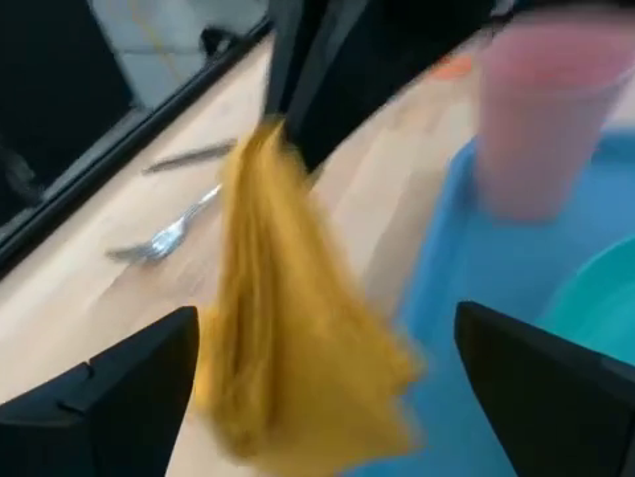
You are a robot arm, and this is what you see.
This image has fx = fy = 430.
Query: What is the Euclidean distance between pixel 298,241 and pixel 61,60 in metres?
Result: ~2.4 m
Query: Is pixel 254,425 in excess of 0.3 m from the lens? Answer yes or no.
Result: No
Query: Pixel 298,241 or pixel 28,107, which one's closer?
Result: Pixel 298,241
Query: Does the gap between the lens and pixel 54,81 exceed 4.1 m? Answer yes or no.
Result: No
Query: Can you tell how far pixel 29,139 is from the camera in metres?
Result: ~1.9 m
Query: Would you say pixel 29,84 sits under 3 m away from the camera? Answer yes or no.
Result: Yes
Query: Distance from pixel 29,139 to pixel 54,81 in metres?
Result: ~0.3 m
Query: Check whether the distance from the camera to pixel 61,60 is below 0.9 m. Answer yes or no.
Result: No
